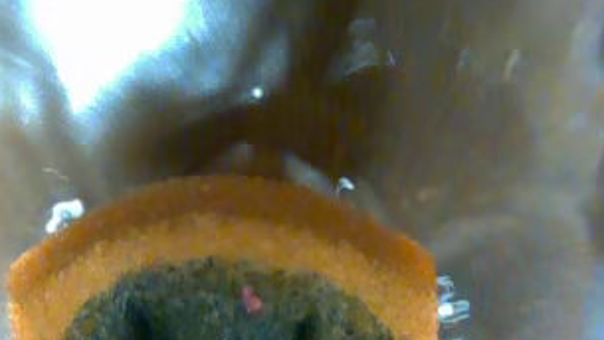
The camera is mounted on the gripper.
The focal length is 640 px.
[request] Estimate how far from the lens point [363, 151] is. In centimeters, please. Digits only.
[reply] 11.5
[request] what is distance of point [32, 80] to the camera
In centimeters, please. Digits only.
[reply] 10.6
[request] Would you say point [240, 281] or point [480, 18] is farther from the camera?
[reply] point [480, 18]
[request] how far between point [240, 281] and point [32, 80]
In centimeters, please. Digits only.
[reply] 5.8
